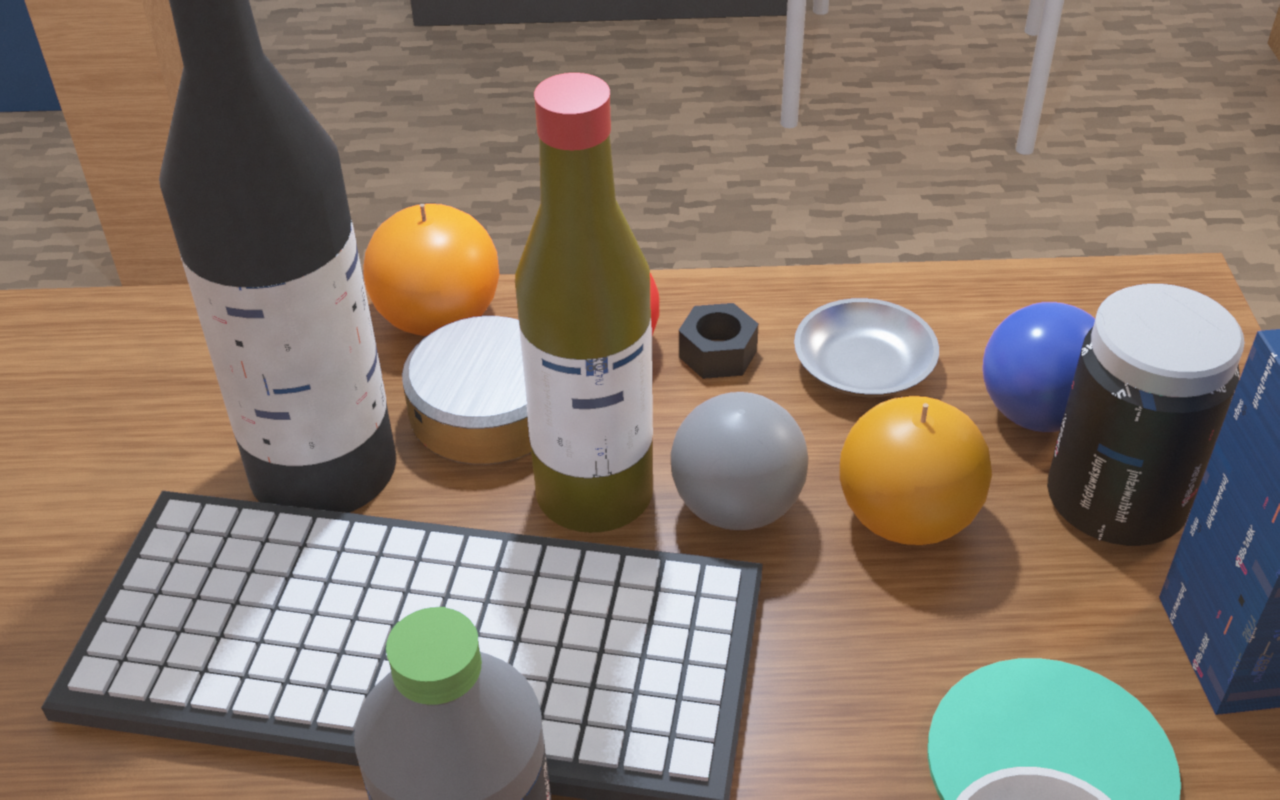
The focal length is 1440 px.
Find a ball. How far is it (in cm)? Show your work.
Position in the image: (1035, 363)
Edges: (1012, 420), (1050, 302)
Apparent span = sqrt((1050 - 1012)^2 + (420 - 302)^2) = 124 px
Real span: about 6.2 cm
Depth = focal length * real span / apparent span = 1440 * 6.2 / 124 = 72.0 cm
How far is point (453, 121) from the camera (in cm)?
239.8
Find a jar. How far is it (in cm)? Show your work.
Position in the image: (1144, 413)
Edges: (1095, 537), (1187, 289)
Apparent span = sqrt((1187 - 1095)^2 + (537 - 289)^2) = 265 px
Real span: about 12.5 cm
Depth = focal length * real span / apparent span = 1440 * 12.5 / 265 = 67.9 cm
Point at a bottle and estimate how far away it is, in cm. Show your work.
Position in the image: (584, 322)
Edges: (517, 305), (650, 300)
Apparent span = sqrt((650 - 517)^2 + (305 - 300)^2) = 133 px
Real span: about 5.8 cm
Depth = focal length * real span / apparent span = 1440 * 5.8 / 133 = 62.8 cm
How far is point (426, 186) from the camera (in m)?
2.27
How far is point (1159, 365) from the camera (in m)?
0.62
